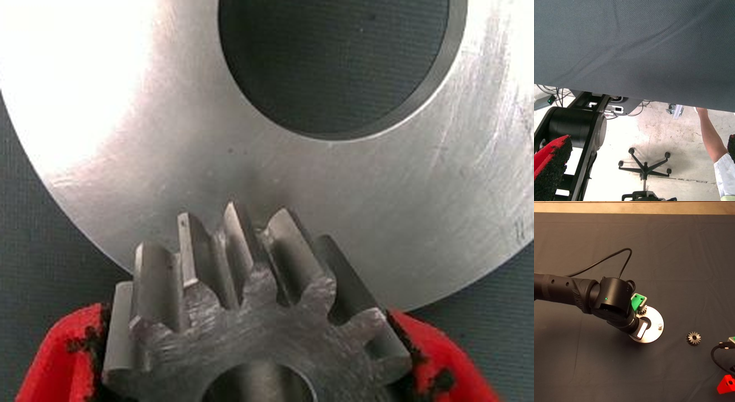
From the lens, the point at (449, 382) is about 80mm away.
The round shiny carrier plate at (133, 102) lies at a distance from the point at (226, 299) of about 52mm.
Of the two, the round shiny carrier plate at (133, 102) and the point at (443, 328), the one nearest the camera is the round shiny carrier plate at (133, 102).
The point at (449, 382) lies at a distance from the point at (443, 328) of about 76mm.
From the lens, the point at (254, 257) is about 79mm away.
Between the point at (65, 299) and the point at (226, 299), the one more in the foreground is the point at (226, 299).
